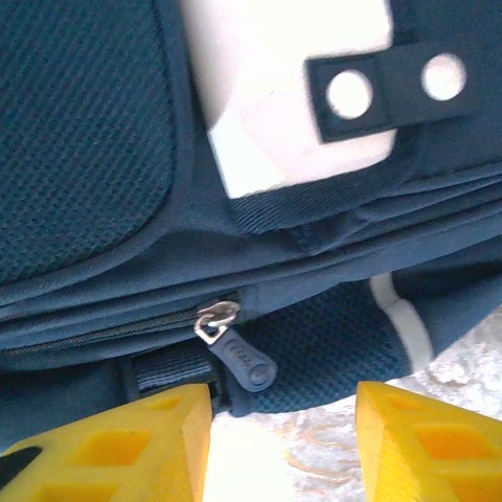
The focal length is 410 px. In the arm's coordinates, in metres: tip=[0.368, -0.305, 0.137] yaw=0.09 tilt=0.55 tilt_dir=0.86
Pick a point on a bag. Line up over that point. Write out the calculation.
Bag: at (51, 136)
Going straight down, the gripper lands at: (222, 346)
Error right in the picture ≈ -0.047 m
Error up in the picture ≈ 0.064 m
Picture right, in the arm's axes = (cos(yaw), sin(yaw)) = (cos(0.09), sin(0.09)) = (0.996, 0.090)
Picture up, in the arm's axes = (-sin(yaw), cos(yaw)) = (-0.090, 0.996)
Move = error right × picture right + error up × picture up = -0.047 × (0.996, 0.090) + 0.064 × (-0.090, 0.996) = (-0.053, 0.060) m
Target = tip + move = (0.368, -0.305) + (-0.053, 0.060) = (0.315, -0.245) m
Distance to move = √((-0.053)² + 0.060²) = 0.080 m
Lined up before the move (within 0.02 m)? 0.080 ≥ 0.02, so no
